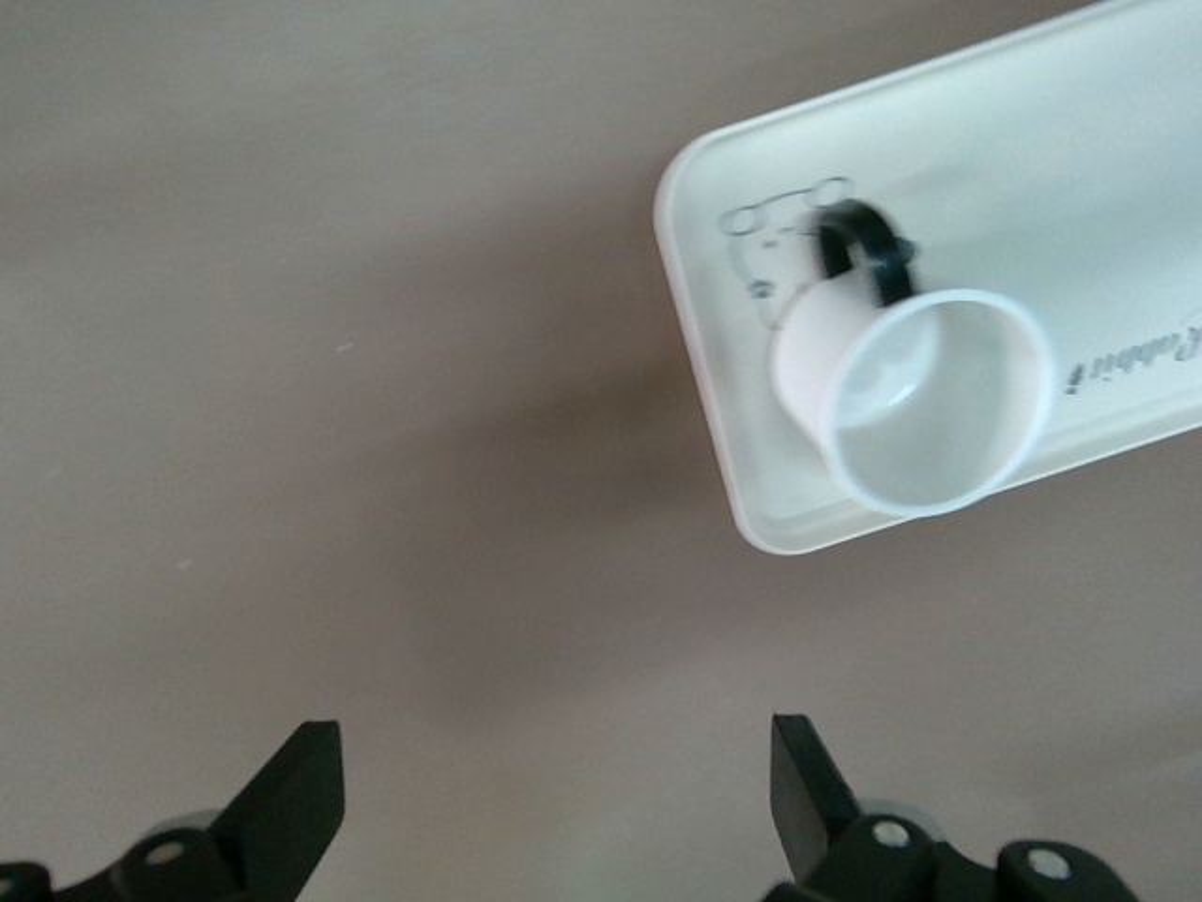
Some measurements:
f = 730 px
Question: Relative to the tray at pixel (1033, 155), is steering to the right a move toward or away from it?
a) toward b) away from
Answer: a)

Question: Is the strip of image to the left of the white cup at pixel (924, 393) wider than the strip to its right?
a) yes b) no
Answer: a)

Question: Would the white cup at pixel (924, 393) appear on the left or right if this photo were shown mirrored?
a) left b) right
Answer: a)

